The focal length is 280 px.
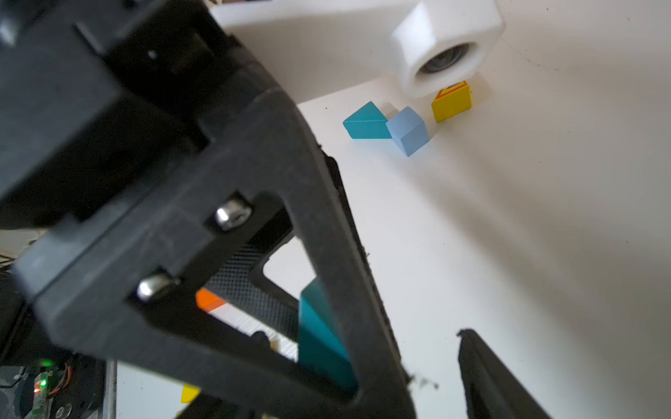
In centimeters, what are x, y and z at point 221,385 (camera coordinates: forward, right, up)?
(6.4, -2.4, -3.5)

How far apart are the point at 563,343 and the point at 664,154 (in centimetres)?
15.2

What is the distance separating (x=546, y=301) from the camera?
18.7cm

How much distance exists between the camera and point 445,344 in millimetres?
206

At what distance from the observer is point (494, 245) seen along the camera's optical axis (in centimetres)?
21.6

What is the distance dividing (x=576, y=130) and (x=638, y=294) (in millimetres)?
126

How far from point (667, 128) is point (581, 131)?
5.2 centimetres

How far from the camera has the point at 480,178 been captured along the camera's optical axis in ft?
0.79

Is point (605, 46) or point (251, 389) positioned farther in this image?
point (605, 46)

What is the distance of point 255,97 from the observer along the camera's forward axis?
6.0 cm

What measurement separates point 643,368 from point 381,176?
22.2cm

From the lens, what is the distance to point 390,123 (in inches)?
10.93

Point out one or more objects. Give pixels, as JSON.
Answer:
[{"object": "block", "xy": [321, 341]}]

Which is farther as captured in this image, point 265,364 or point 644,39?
point 644,39

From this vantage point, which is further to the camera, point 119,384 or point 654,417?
point 119,384

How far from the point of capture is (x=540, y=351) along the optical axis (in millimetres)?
179

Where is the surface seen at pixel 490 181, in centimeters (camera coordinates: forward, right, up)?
(23.7, 13.7, 2.3)

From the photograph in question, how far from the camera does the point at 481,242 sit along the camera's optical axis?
22.1 centimetres
